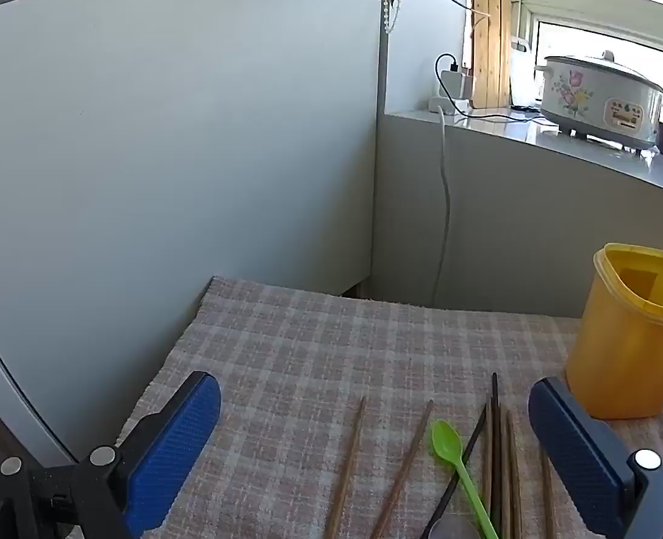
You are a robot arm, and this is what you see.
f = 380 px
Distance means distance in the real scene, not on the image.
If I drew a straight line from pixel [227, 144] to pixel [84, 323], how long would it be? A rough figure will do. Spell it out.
two hundred fifty-four millimetres
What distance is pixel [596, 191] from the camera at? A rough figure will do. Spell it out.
three hundred ninety millimetres
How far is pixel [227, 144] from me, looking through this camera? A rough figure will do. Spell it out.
four hundred four millimetres
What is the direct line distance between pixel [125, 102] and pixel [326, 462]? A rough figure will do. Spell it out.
three hundred sixty-one millimetres
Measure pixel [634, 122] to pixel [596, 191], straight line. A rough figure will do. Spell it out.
two hundred fifty-two millimetres
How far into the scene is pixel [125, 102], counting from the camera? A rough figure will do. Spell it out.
two hundred ninety-four millimetres
